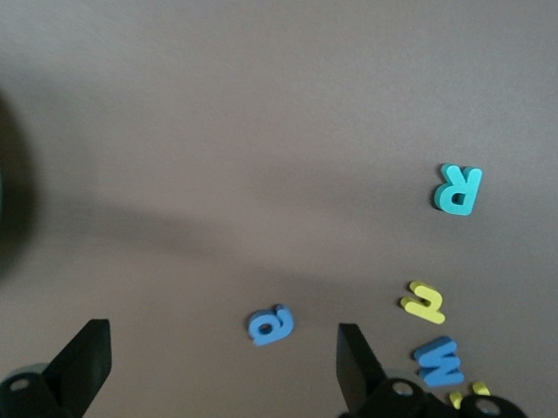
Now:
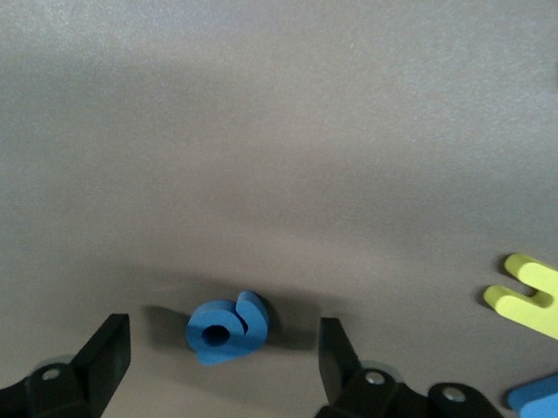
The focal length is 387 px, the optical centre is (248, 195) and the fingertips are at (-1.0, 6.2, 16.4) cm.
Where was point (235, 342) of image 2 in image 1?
[275, 332]
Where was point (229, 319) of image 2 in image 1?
[272, 320]
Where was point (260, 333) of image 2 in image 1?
[289, 326]
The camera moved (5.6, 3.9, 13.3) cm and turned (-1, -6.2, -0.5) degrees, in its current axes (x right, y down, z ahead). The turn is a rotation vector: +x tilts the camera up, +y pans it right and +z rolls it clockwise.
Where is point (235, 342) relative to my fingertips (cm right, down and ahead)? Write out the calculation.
Match in image 1: (275, 332)
Lens distortion: small
Corrected for the turn = (275, 332) rotated by (1, 6.2, 0.5) degrees = (316, 327)
Parallax in x = 316 - 235 = 81 px
Pixels from centre = 316 - 248 = 68 px
Depth = (focal length * move right - pixels from centre * move ahead) / parallax = (387 * 5.6 - 68 * 13.3) / 81 = (2167.2 - 904.4) / 81 = 1262.8 / 81 = 15.6 cm
Right of the camera = (x - centre x) * depth / focal length = (235 - 248) * 15.6 / 387 = -0.5 cm
Down from the camera = (y - centre y) * depth / focal length = (342 - 195) * 15.6 / 387 = 5.9 cm
From the fingertips = (right, down, depth) - fingertips = (-0.5, 5.9, 15.6) - (-1.0, 6.2, 16.4) = (0.5, -0.3, -0.8) cm
Between the fingers? yes
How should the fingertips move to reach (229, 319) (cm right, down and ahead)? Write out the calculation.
Match in image 1: (272, 320)
Lens distortion: small
Corrected for the turn = (272, 320) rotated by (1, 6.2, 0.5) degrees = (313, 314)
Parallax in x = 313 - 229 = 84 px
Pixels from centre = 313 - 248 = 65 px
Depth = (focal length * move right - pixels from centre * move ahead) / parallax = (387 * 5.6 - 65 * 13.3) / 84 = (2167.2 - 864.5) / 84 = 1302.7 / 84 = 15.5 cm
Right of the camera = (x - centre x) * depth / focal length = (229 - 248) * 15.5 / 387 = -0.8 cm
Down from the camera = (y - centre y) * depth / focal length = (319 - 195) * 15.5 / 387 = 5.0 cm
From the fingertips = (right, down, depth) - fingertips = (-0.8, 5.0, 15.5) - (-1.0, 6.2, 16.4) = (0.2, -1.2, -0.9) cm
Between the fingers? maybe
